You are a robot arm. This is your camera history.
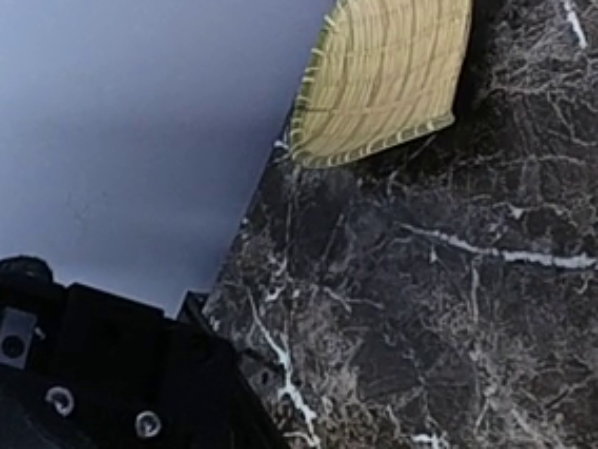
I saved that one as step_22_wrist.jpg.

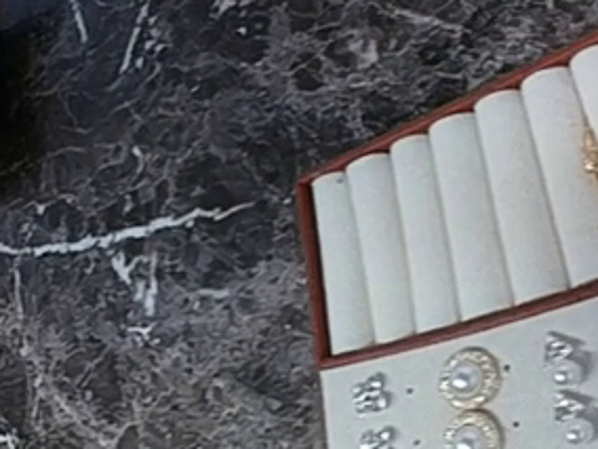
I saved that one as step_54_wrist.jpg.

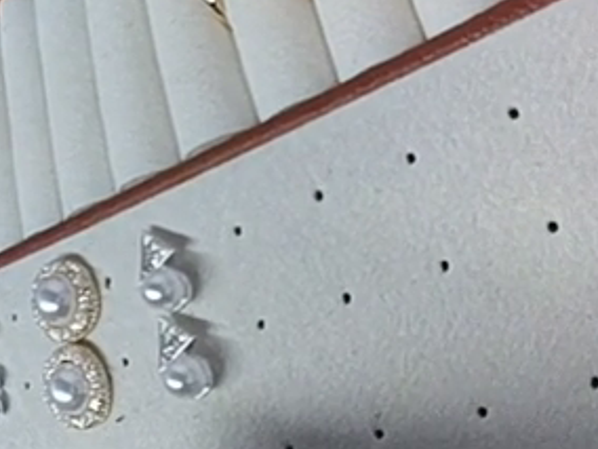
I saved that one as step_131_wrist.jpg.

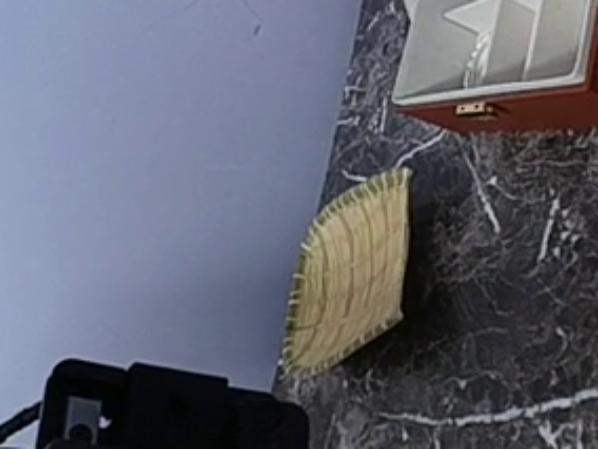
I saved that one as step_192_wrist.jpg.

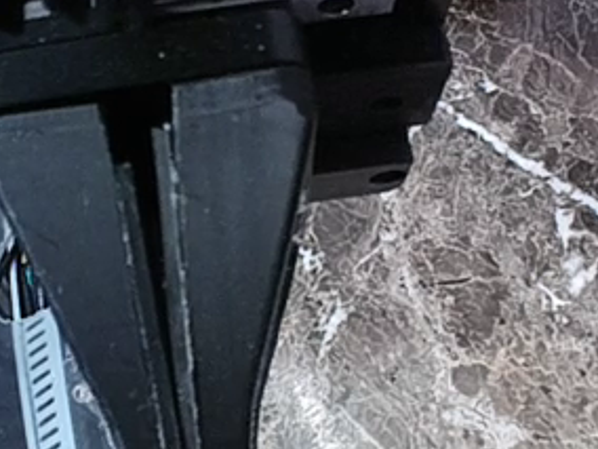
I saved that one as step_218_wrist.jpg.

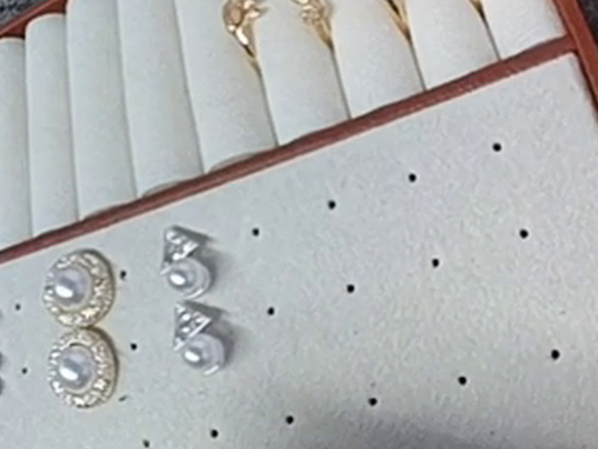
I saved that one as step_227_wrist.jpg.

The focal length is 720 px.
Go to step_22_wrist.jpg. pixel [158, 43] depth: 698 millimeters
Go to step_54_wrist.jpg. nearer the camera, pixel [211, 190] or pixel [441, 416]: pixel [441, 416]
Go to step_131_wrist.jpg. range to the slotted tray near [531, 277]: 82 millimeters
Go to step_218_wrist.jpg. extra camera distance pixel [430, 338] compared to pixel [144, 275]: 235 millimeters
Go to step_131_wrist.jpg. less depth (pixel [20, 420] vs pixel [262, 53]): pixel [262, 53]
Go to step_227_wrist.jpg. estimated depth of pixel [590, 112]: 105 millimeters
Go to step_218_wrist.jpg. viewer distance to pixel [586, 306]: 301 millimeters
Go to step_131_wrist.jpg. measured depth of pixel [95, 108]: 128 millimeters
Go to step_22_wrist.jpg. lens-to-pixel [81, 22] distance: 663 millimeters
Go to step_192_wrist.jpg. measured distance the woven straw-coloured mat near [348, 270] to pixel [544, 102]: 299 millimeters
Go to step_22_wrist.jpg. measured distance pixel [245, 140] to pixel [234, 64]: 81 millimeters
